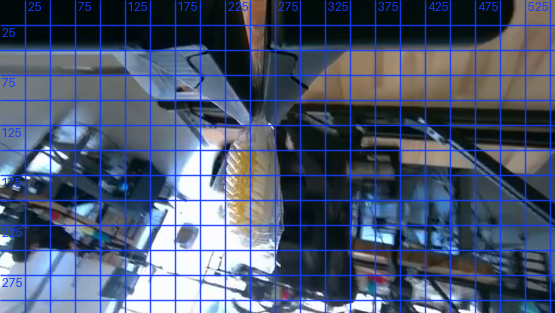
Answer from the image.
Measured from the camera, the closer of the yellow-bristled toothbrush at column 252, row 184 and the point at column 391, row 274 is the yellow-bristled toothbrush at column 252, row 184.
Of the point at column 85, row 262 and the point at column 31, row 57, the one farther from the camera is the point at column 85, row 262.
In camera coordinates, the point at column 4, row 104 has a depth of three hundred eight centimetres.
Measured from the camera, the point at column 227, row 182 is ten centimetres away.
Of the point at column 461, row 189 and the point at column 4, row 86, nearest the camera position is the point at column 461, row 189.
